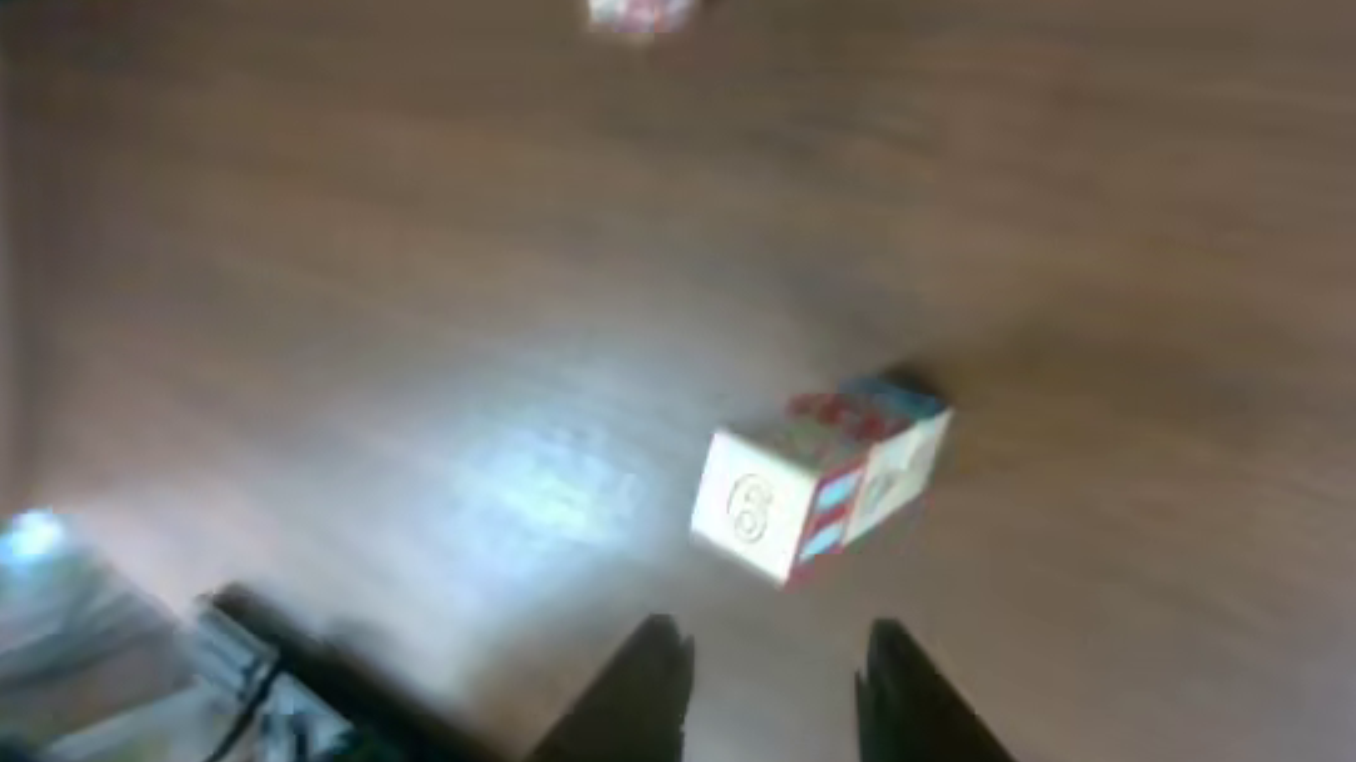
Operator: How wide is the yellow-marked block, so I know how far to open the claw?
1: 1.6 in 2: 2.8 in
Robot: 1
